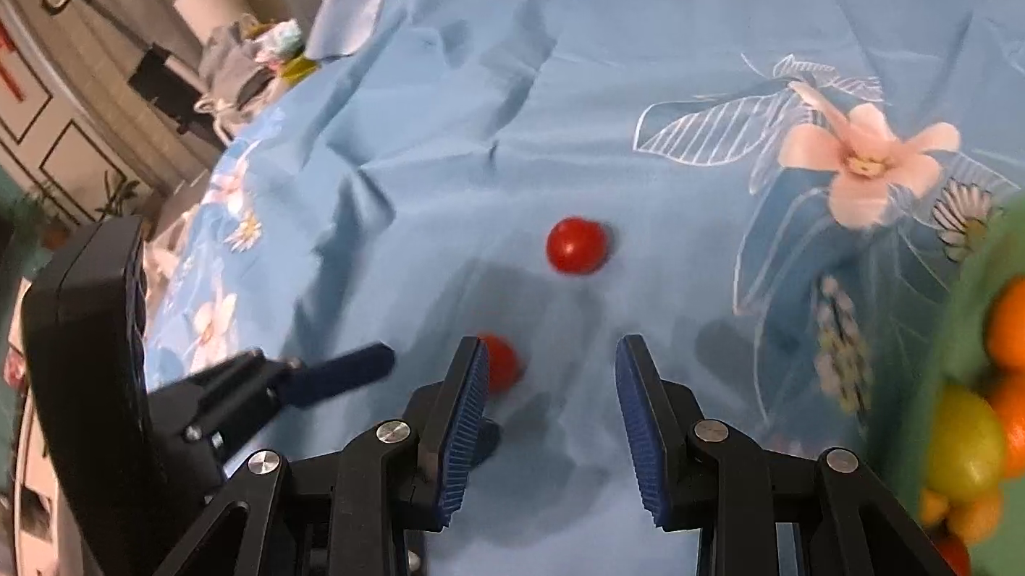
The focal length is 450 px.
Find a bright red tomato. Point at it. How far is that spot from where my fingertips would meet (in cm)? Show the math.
Where the fingertips would meet: at (559, 355), depth ~ 12.9 cm
Bright red tomato: at (576, 244), depth ~ 20.8 cm
Forward = object depth - fingertip depth = 20.8 - 12.9 = 7.9 cm
Right of the fingertips ~ 0.9 cm
Down from the fingertips ~ -3.1 cm
Total distance = sqrt(forward**2 + right**2 + down**2) = sqrt(7.9**2 + 0.9**2 + (-3.1)**2) = 8.5 cm
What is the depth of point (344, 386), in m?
0.17
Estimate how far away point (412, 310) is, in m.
0.24
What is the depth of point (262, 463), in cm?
6.1
